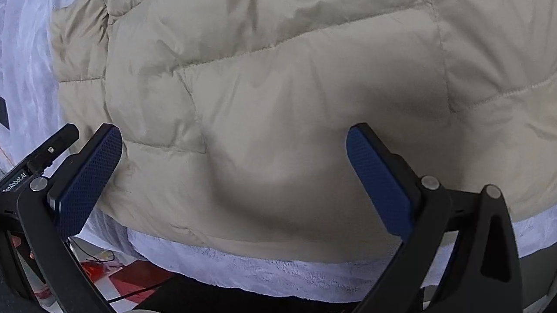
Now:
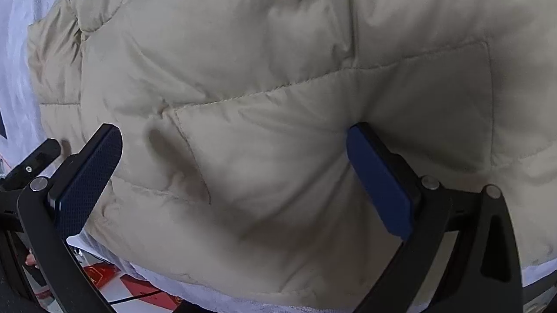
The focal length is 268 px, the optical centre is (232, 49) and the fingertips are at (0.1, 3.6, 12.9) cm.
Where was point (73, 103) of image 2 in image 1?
[97, 78]
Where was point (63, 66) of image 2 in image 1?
[89, 46]
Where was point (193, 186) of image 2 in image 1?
[193, 136]
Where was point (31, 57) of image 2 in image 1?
[54, 39]
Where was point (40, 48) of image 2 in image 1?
[65, 31]
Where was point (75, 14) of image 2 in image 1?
[105, 2]
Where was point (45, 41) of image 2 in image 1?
[72, 25]
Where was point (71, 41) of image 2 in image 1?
[99, 25]
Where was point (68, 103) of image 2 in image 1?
[91, 79]
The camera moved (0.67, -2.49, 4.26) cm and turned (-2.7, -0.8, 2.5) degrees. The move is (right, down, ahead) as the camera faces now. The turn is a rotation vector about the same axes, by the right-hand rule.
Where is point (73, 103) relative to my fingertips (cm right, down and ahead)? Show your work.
Match in image 1: (97, 78)
Lens distortion: too large to triangulate
Depth by eye ≈ 20.2 cm
Right of the camera ≈ -13.9 cm
Down from the camera ≈ 4.7 cm
From the fingertips = (right, down, depth) - fingertips = (-13.9, 4.7, 20.2) - (0.1, 3.6, 12.9) = (-14.0, 1.1, 7.3) cm
Would the fingertips close on that exact spot? no
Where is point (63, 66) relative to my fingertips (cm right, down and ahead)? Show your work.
Match in image 1: (89, 46)
Lens distortion: too large to triangulate
Depth by eye ≈ 20.7 cm
Right of the camera ≈ -15.3 cm
Down from the camera ≈ 1.6 cm
From the fingertips = (right, down, depth) - fingertips = (-15.3, 1.6, 20.7) - (0.1, 3.6, 12.9) = (-15.4, -2.0, 7.8) cm
Would the fingertips close on that exact spot? no
